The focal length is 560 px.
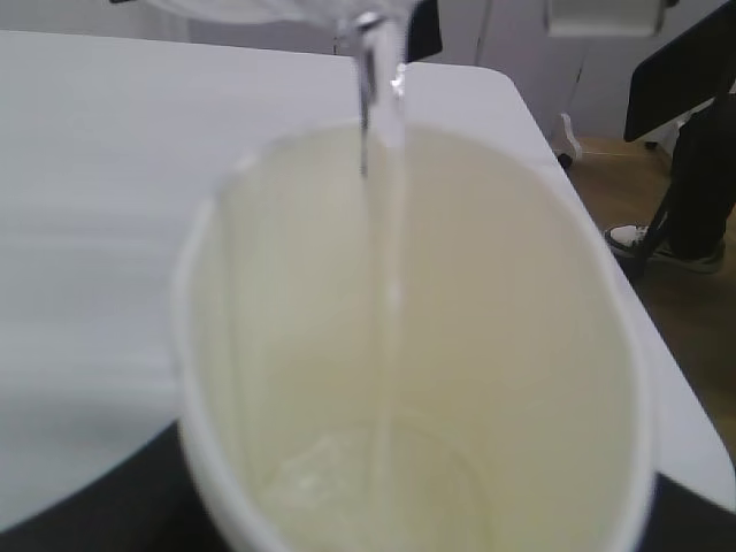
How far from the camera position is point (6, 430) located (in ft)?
0.581

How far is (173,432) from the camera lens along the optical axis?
3.57 inches

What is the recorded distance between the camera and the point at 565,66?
1779mm

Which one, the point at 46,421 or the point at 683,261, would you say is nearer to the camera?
the point at 46,421

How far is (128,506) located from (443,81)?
434 millimetres

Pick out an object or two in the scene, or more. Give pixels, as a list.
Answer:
- cup (518, 345)

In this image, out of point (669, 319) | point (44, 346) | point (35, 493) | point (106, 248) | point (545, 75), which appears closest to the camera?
point (35, 493)

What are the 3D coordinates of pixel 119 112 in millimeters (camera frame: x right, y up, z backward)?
(-159, 93, -364)

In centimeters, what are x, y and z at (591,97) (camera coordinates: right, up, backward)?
(73.1, 52.3, -186.3)

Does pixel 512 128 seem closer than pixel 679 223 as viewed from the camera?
Yes

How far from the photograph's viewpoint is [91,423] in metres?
0.182

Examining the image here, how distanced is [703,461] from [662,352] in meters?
0.049

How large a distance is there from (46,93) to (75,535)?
38.6 centimetres

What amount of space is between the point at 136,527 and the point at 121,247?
0.206m

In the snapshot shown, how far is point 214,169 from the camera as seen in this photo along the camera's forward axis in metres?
0.317

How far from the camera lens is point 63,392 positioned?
190 millimetres

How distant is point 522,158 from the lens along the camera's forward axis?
358 millimetres

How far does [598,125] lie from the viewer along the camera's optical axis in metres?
1.939
